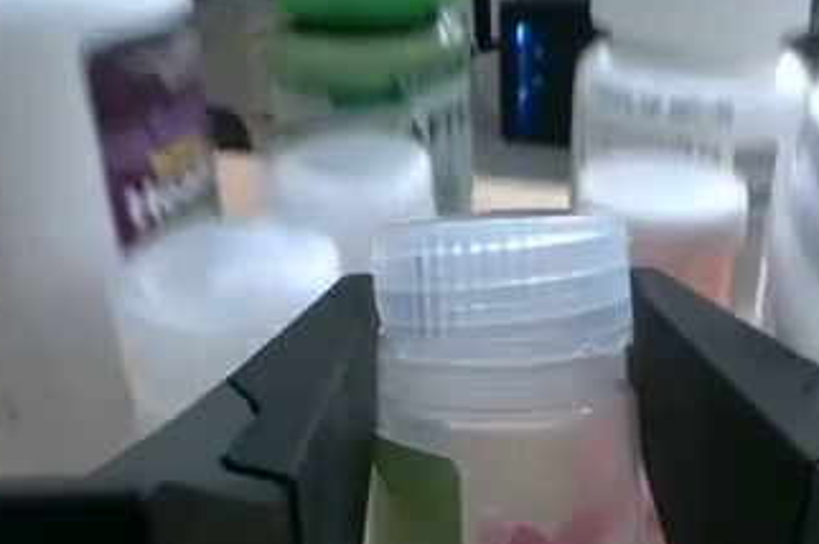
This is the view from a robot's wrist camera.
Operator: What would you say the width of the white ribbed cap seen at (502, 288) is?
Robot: 0.7 inches
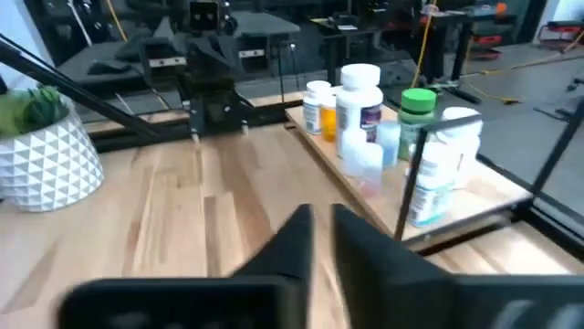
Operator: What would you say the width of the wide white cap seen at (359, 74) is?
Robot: 2.0 inches
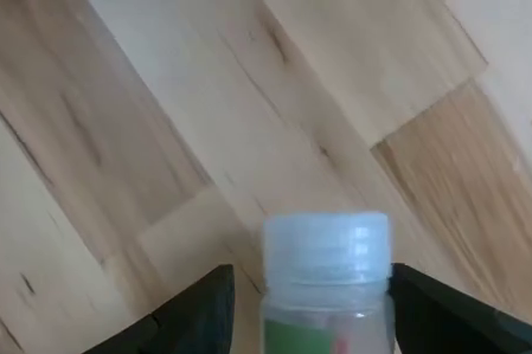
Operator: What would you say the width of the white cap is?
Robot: 0.7 inches
